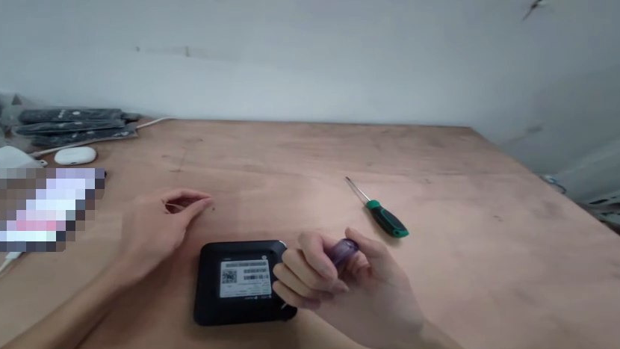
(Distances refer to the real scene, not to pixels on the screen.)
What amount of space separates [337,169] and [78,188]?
0.446m

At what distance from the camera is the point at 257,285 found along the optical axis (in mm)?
259

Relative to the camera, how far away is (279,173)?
0.419 meters

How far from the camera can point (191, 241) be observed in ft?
0.974

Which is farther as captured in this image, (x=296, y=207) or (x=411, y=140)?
(x=411, y=140)

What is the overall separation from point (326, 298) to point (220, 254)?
140 millimetres

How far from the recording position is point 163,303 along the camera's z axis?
23.7cm

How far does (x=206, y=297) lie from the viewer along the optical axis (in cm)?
23.7

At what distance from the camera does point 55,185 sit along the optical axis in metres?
0.282

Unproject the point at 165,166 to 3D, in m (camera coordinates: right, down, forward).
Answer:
(-0.258, -0.019, 0.377)

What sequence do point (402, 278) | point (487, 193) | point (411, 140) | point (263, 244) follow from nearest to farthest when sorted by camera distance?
point (402, 278)
point (263, 244)
point (487, 193)
point (411, 140)

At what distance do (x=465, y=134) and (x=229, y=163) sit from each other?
0.617 m

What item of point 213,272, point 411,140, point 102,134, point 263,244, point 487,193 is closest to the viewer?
point 213,272

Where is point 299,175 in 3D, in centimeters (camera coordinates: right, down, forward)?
(-2.3, 0.2, 42.9)

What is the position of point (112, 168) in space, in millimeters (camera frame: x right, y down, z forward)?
(-342, -14, 349)

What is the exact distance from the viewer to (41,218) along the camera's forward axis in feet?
0.891

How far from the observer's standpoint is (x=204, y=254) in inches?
10.68

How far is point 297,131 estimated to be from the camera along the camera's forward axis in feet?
1.776

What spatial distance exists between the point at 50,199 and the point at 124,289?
0.811 ft

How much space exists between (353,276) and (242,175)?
26.2 cm

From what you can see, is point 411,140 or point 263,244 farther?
point 411,140

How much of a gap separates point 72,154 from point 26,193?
0.108 meters
